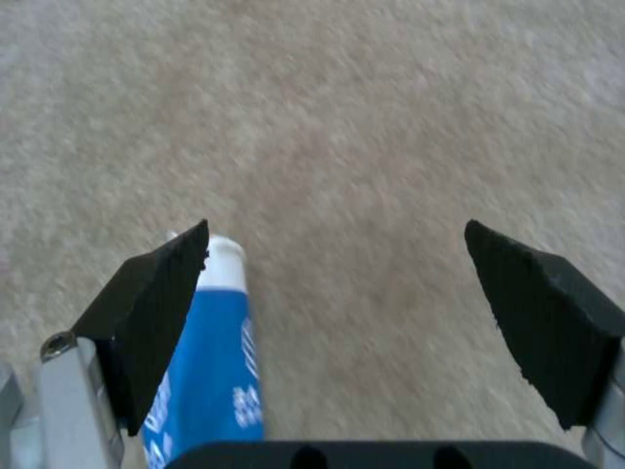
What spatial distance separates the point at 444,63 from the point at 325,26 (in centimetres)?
11.6

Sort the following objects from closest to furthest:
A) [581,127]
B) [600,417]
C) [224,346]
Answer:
[600,417], [224,346], [581,127]

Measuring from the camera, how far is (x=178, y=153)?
0.936 feet

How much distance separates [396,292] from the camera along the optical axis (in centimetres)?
22.9

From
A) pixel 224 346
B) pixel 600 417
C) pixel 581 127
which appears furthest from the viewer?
pixel 581 127

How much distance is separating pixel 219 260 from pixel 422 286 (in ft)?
0.463

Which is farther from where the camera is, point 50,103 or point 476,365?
point 50,103

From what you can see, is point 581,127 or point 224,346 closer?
point 224,346

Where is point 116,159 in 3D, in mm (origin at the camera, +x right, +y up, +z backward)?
(-182, 49, -291)

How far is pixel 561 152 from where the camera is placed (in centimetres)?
24.9

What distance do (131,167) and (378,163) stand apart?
0.220 meters

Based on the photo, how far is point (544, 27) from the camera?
0.287m

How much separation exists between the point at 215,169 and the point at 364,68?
5.97 inches

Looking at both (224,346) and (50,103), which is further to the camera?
(50,103)

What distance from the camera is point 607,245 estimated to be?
0.735 ft

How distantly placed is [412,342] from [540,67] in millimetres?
215

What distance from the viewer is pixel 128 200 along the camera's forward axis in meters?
0.276

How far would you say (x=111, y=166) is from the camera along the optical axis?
289mm

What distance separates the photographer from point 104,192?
0.923ft

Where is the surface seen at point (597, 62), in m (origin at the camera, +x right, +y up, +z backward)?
(0.240, 0.107, -0.270)

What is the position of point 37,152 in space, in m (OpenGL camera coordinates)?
(-0.266, 0.056, -0.303)

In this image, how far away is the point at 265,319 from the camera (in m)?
0.232

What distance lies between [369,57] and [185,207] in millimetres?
194
